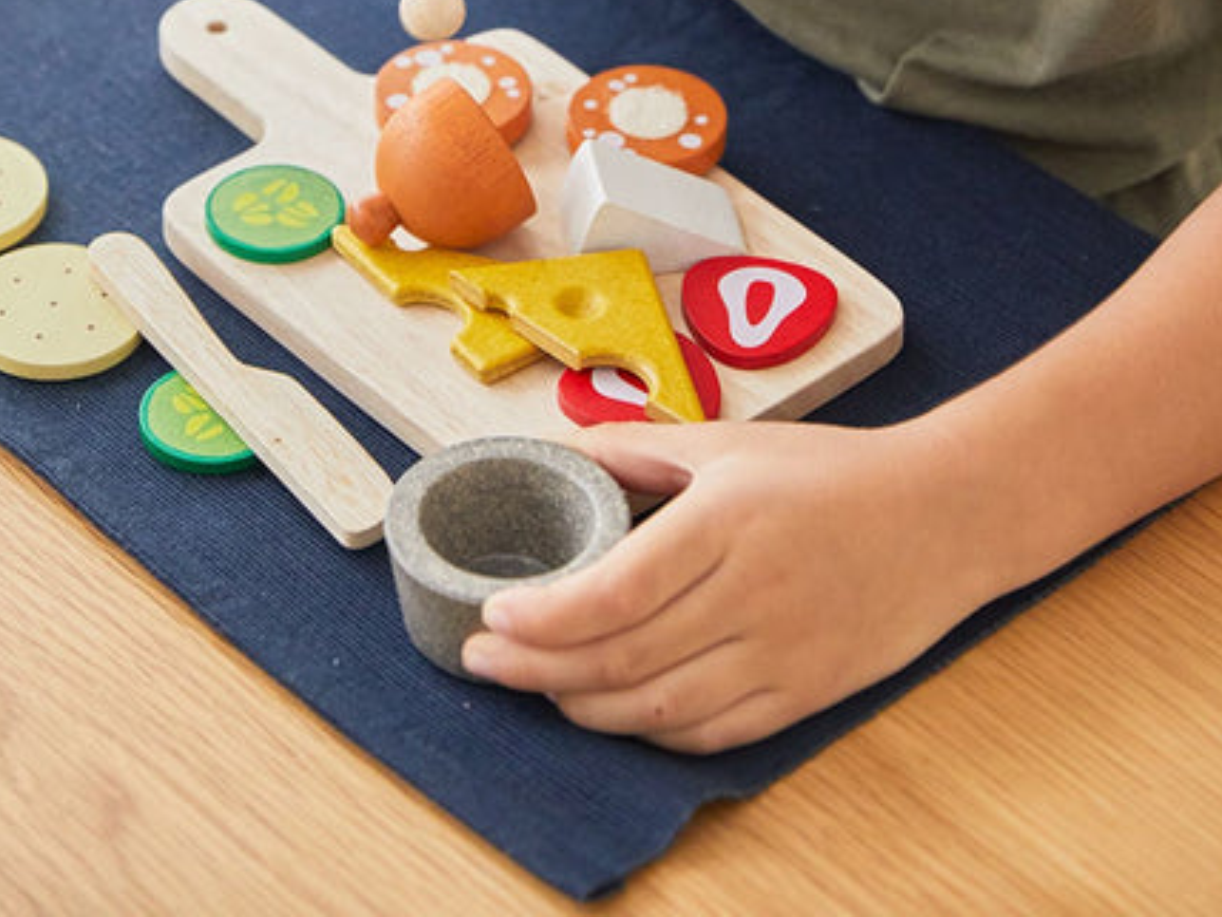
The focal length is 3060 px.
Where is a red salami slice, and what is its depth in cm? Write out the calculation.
Location: (756, 308)
Opposite edges: (682, 303), (836, 311)
Apparent span = √((836 - 682)² + (311 - 303)²) = 154 px
Real span ≈ 4.3 cm
Depth = focal length · real span / apparent span = 3060 · 4.3 / 154 = 85.4 cm
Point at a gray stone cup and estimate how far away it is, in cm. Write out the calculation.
Location: (491, 531)
Opposite edges: (397, 590), (596, 465)
Apparent span = √((596 - 397)² + (590 - 465)²) = 235 px
Real span ≈ 5.9 cm
Depth = focal length · real span / apparent span = 3060 · 5.9 / 235 = 76.8 cm
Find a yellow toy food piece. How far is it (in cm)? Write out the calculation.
Location: (593, 320)
Opposite edges: (457, 269), (702, 408)
Apparent span = √((702 - 457)² + (408 - 269)²) = 282 px
Real span ≈ 7.7 cm
Depth = focal length · real span / apparent span = 3060 · 7.7 / 282 = 83.6 cm
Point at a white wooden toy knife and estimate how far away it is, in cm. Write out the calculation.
Location: (249, 397)
Opposite edges: (95, 240), (380, 528)
Apparent span = √((380 - 95)² + (528 - 240)²) = 405 px
Real span ≈ 10.8 cm
Depth = focal length · real span / apparent span = 3060 · 10.8 / 405 = 81.6 cm
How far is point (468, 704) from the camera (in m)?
0.758
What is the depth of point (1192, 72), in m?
0.969
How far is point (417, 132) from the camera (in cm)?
84.8
